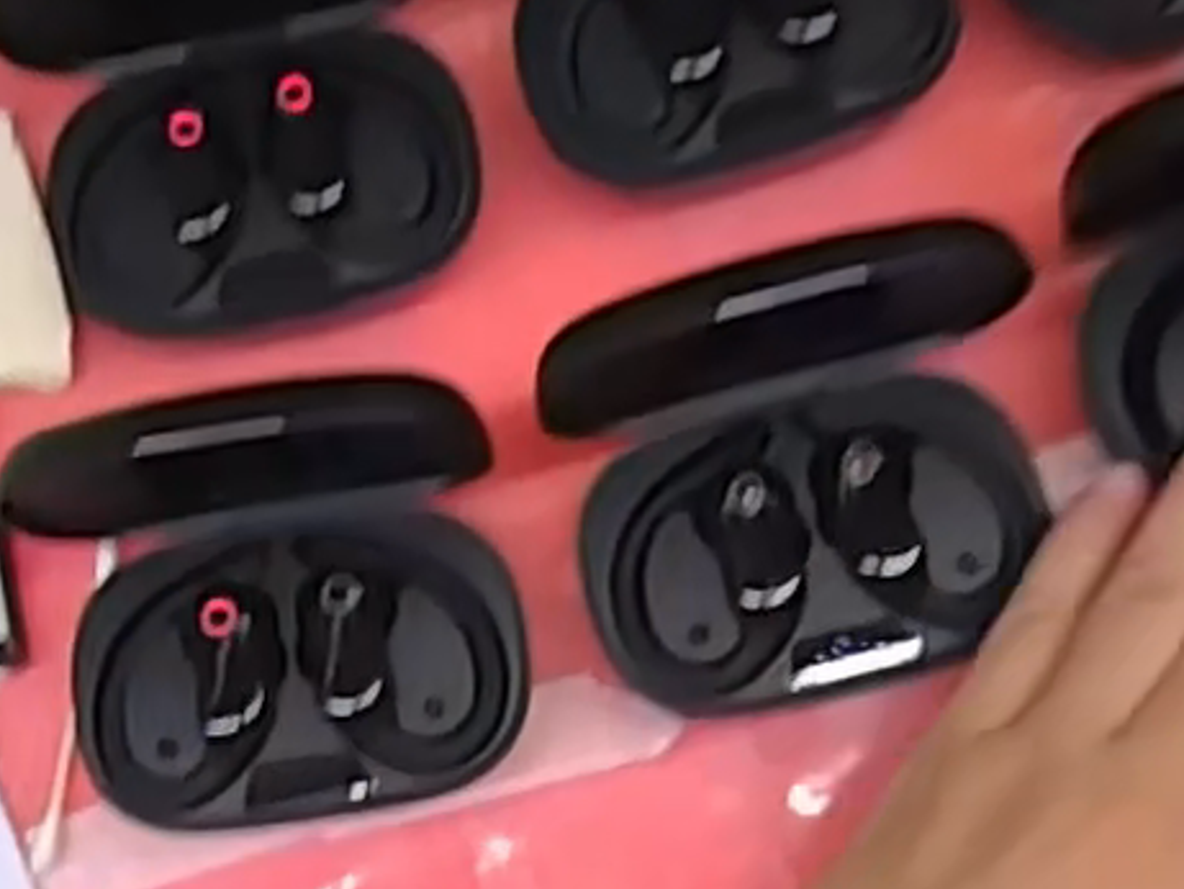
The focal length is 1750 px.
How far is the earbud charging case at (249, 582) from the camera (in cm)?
32.9
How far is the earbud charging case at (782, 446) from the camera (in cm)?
32.5
